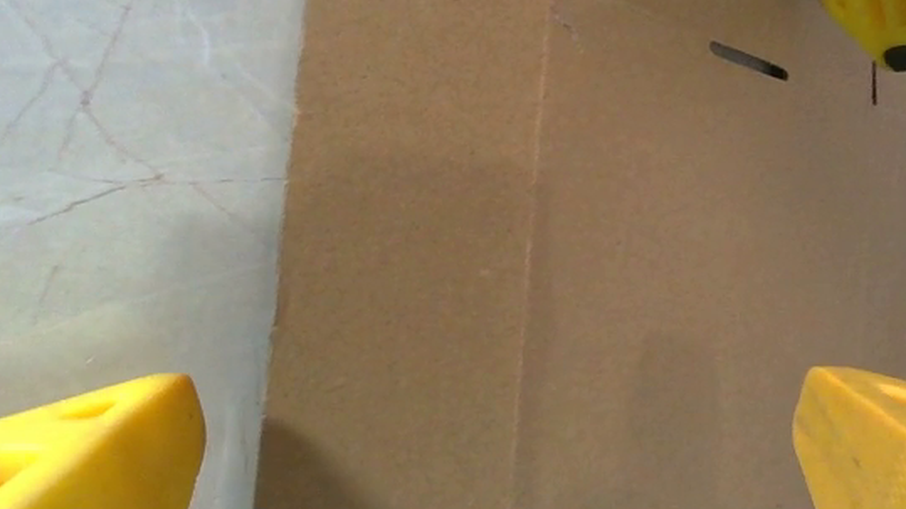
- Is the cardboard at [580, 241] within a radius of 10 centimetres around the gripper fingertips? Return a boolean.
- true
